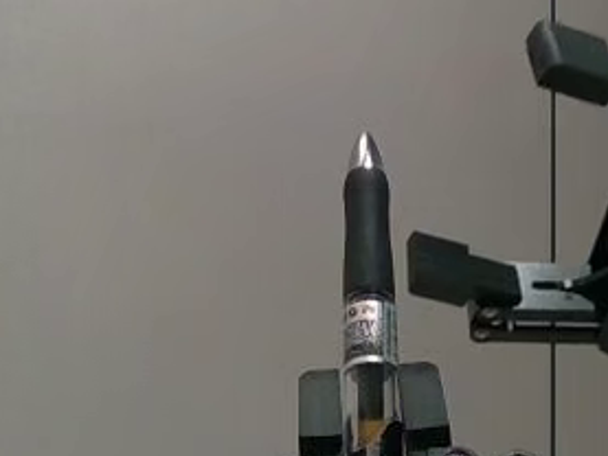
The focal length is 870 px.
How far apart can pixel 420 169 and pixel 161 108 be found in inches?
6.59

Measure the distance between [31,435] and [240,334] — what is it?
0.101 meters

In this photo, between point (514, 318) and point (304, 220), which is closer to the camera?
point (514, 318)

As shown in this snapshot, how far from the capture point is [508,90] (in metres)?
0.546

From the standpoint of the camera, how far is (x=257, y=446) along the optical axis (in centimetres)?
40.5

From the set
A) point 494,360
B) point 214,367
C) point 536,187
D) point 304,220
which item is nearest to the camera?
point 214,367

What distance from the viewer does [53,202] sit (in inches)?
13.76

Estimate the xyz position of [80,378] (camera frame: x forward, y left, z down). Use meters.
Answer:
(0.353, 0.087, 0.058)

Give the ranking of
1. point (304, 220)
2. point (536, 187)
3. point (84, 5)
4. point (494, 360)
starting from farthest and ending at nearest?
point (536, 187) > point (494, 360) > point (304, 220) > point (84, 5)

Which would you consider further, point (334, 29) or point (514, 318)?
point (334, 29)

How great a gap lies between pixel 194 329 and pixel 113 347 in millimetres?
39

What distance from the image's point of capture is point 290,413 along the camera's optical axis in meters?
0.418

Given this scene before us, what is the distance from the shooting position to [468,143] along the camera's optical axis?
0.517 meters

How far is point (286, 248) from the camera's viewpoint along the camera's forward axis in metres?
0.422

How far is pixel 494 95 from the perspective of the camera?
1.762 feet

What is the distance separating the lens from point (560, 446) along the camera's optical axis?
552 mm

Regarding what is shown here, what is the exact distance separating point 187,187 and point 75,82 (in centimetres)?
6.8

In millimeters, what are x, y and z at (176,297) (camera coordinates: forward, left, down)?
(382, 55, 29)

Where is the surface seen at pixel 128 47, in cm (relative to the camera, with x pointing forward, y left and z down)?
(37.4, 7.7, -7.9)

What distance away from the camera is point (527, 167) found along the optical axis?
21.80 inches

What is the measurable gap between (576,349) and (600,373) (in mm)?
32

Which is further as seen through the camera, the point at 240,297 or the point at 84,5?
the point at 240,297

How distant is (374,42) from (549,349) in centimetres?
22.7
